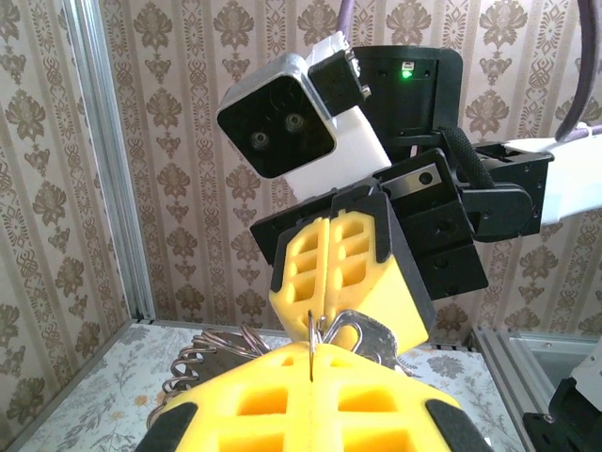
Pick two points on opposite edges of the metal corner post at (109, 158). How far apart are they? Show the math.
Real size ≈ 5.3 cm
Edges: (97, 161), (126, 156)
Size in pixels = √((126 − 97)² + (161 − 156)²) = 29 px
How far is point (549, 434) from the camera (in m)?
0.50
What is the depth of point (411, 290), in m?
0.13
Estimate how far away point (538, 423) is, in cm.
52.8
